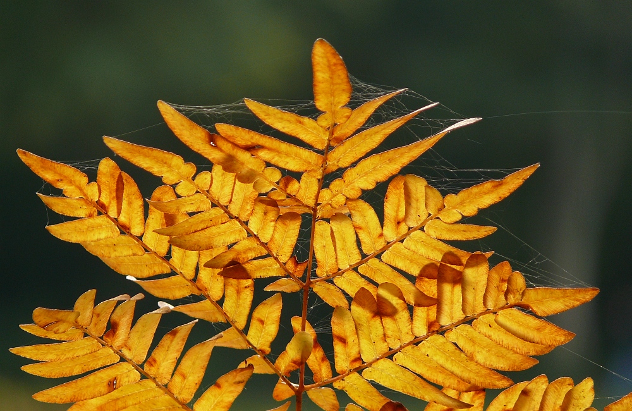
The estimated depth of the fern stem at pixel <405, 346> from the camera is 440 mm.
The yellow leaflet at pixel <380, 167> appears at a camera distance of 435 mm.
